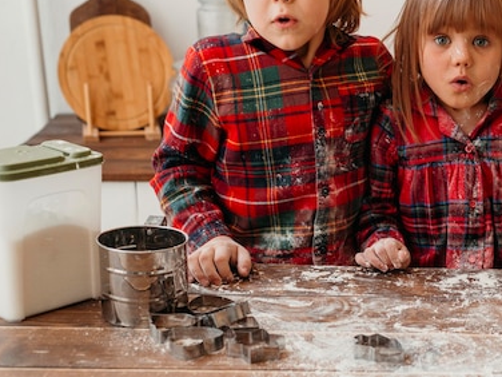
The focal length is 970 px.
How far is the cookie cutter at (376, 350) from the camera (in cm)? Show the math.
Opposite edges: (354, 348), (404, 350)
True size across the line of sight: about 5.7 cm
Apparent size = sqrt((404 - 354)^2 + (350 - 348)^2) = 50 px
Depth = focal length * true size / apparent size = 970 * 5.7 / 50 = 110.6 cm
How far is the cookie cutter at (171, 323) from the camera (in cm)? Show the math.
Opposite edges: (149, 324), (196, 324)
True size across the line of sight: about 5.7 cm
Apparent size = 196 - 149 = 47 px
Depth = focal length * true size / apparent size = 970 * 5.7 / 47 = 117.6 cm
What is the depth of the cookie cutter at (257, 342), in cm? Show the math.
Opposite edges: (224, 343), (283, 345)
True size across the line of sight: about 6.8 cm
Apparent size = sqrt((283 - 224)^2 + (345 - 343)^2) = 59 px
Depth = focal length * true size / apparent size = 970 * 6.8 / 59 = 111.8 cm
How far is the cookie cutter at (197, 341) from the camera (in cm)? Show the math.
Opposite edges: (163, 343), (223, 343)
True size across the line of sight: about 7.0 cm
Apparent size = 223 - 163 = 60 px
Depth = focal length * true size / apparent size = 970 * 7.0 / 60 = 113.2 cm
